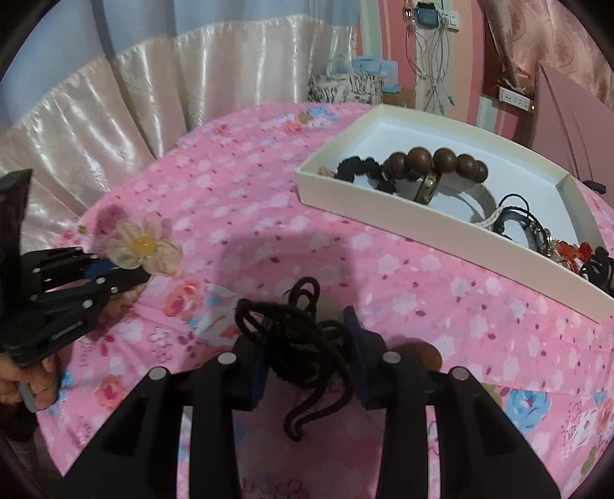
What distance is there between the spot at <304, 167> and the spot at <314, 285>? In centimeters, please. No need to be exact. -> 10 centimeters.
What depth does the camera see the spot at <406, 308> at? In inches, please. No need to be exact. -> 5 inches.
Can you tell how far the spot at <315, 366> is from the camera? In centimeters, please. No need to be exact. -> 10 centimeters.
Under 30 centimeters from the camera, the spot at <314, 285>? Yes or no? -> Yes.
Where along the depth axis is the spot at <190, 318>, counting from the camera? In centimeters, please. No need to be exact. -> 14 centimeters.
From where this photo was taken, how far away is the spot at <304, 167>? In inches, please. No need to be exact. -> 7 inches.
